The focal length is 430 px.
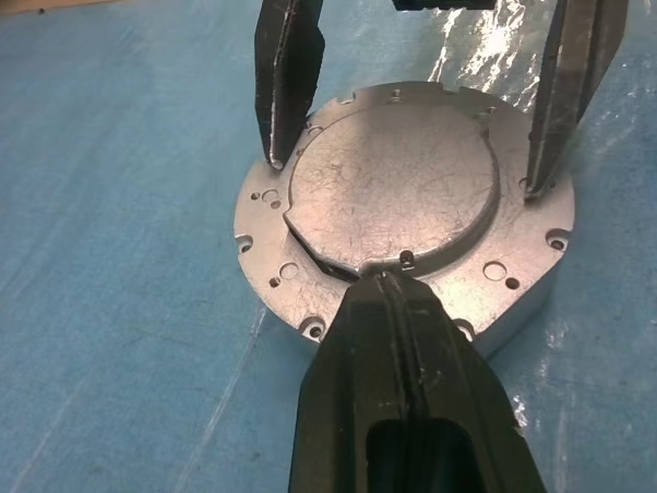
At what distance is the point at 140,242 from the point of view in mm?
188

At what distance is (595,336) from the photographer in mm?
121

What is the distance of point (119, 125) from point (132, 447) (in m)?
0.190

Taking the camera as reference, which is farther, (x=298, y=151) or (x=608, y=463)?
(x=298, y=151)

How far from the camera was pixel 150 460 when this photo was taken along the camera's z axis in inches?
5.26

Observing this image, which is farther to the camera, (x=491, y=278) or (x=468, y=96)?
(x=468, y=96)

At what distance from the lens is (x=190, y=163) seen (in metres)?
0.213

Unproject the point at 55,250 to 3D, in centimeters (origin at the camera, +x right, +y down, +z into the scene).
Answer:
(-13.0, 0.2, 20.4)

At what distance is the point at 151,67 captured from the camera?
286 millimetres

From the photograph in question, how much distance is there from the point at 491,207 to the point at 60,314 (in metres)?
0.172

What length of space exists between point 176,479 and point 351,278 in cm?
8.4

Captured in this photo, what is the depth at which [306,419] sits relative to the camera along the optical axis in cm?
6.0

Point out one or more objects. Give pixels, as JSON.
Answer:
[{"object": "motor housing", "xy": [535, 301]}]

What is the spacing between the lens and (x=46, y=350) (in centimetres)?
16.9

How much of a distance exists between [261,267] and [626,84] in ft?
0.537

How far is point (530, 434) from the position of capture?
11.2 centimetres

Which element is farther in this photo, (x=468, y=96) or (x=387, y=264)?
(x=468, y=96)

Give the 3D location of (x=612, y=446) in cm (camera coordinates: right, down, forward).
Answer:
(7.2, 5.1, 10.7)
